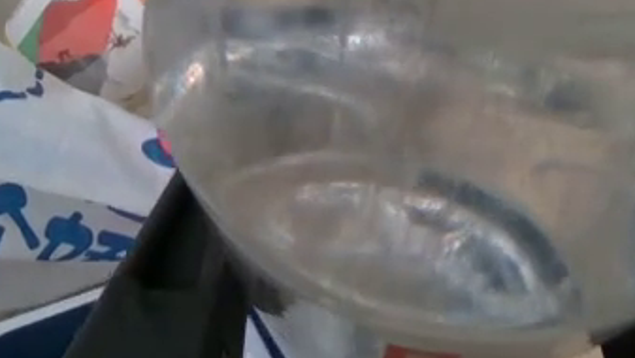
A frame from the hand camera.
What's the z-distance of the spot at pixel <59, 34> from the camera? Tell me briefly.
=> The depth is 24.5 centimetres.
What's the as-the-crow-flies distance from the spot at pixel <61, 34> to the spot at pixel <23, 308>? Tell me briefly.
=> I'd say 10.8 centimetres.
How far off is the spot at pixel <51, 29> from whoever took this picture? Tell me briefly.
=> 24.5 centimetres, roughly.
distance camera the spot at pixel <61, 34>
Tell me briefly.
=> It's 24.5 centimetres away.
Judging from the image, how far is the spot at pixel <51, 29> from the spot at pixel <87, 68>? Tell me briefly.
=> Just about 2.0 centimetres.
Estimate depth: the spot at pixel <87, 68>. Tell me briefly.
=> Estimated at 25.3 centimetres.
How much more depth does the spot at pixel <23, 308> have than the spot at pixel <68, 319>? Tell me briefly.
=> 5.0 centimetres.
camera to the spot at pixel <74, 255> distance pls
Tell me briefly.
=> Looks like 19.8 centimetres.
